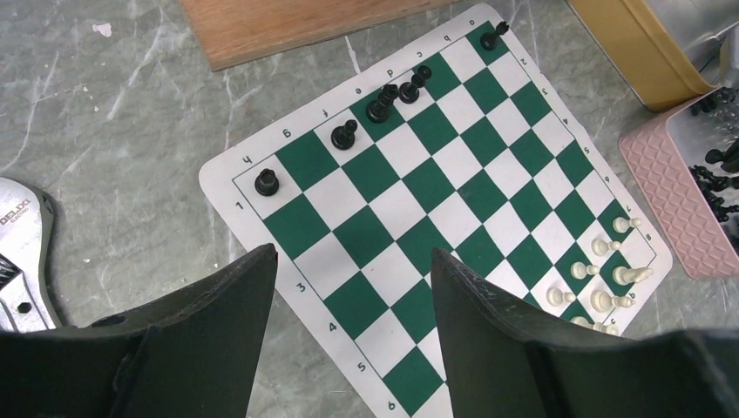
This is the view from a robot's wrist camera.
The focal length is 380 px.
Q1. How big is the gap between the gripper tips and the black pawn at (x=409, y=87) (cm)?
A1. approx 21.4 cm

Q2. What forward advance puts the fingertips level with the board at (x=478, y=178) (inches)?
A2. 6.2 in along the approach axis.

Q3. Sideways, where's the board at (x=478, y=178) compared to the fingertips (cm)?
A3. Looks like 10.4 cm to the right.

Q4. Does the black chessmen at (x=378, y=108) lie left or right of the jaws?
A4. I'm going with right.

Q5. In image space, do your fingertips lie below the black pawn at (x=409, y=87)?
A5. Yes.

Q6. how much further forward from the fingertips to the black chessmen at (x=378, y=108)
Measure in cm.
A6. Estimated 18.0 cm.

